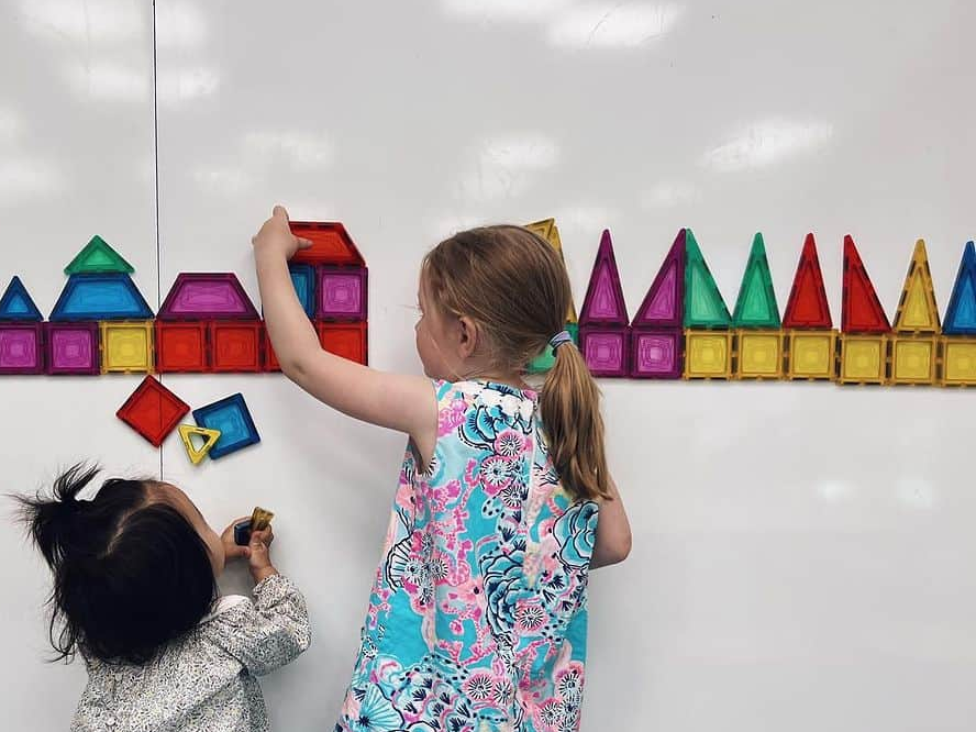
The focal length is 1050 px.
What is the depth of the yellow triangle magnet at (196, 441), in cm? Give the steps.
Edge pixels: (194, 422), (194, 466)
Actual span ≈ 5.7 cm
Span in the image = 466 - 422 = 44 px
Depth = focal length × actual span / span in the image = 1050 × 5.7 / 44 = 136.0 cm
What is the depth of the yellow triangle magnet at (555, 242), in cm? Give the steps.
Edge pixels: (532, 222), (575, 326)
Actual span ≈ 14.8 cm
Span in the image = √((575 - 532)² + (326 - 222)²) = 113 px
Depth = focal length × actual span / span in the image = 1050 × 14.8 / 113 = 137.5 cm
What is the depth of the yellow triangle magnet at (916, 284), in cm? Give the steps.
Edge pixels: (917, 241), (917, 336)
Actual span ≈ 12.8 cm
Span in the image = 336 - 241 = 95 px
Depth = focal length × actual span / span in the image = 1050 × 12.8 / 95 = 141.5 cm
